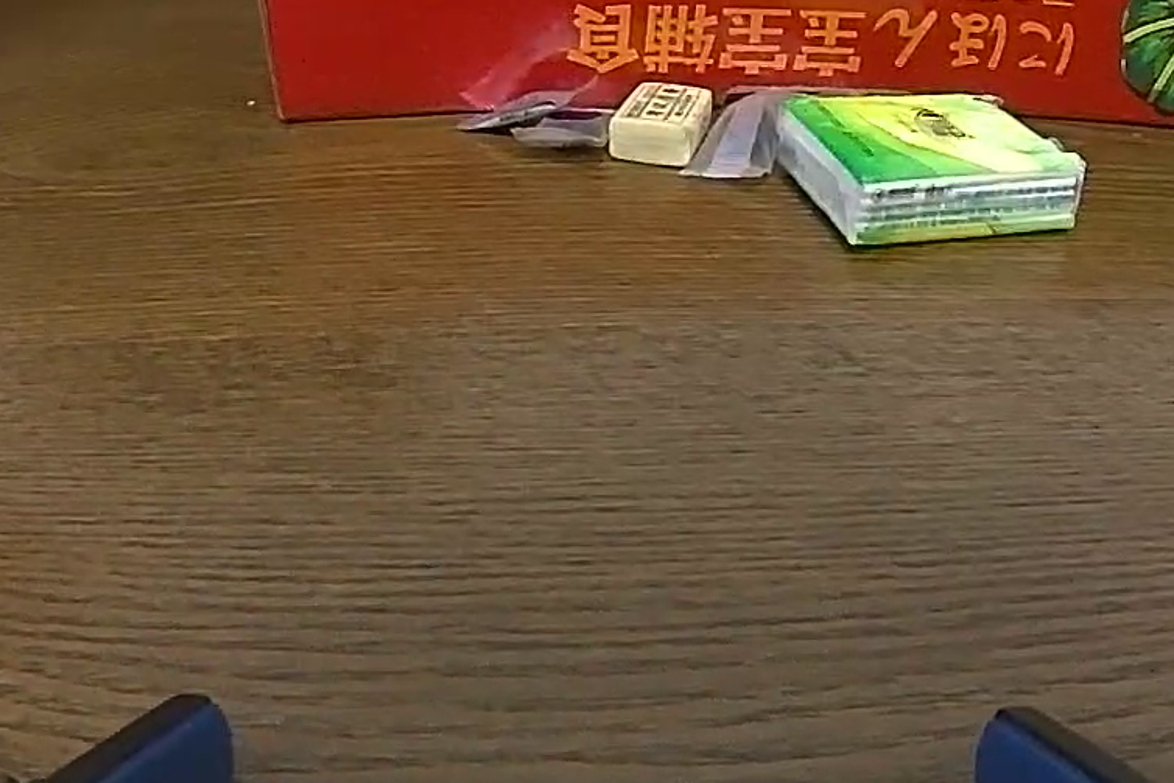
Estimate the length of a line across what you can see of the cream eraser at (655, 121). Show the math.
True span ≈ 2.6 cm
Edge pixels: (612, 115), (706, 130)
Span in pixels = √((706 - 612)² + (130 - 115)²) = 95 px
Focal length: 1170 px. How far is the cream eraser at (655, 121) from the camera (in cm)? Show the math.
Depth = focal length · true span / span in pixels = 1170 · 2.6 / 95 = 32.0 cm
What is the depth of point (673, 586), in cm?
18.9
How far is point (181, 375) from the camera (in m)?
0.23
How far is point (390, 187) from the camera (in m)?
0.30
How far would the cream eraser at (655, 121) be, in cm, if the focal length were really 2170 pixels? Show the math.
Depth = focal length · true span / span in pixels = 2170 · 2.6 / 95 = 59.4 cm
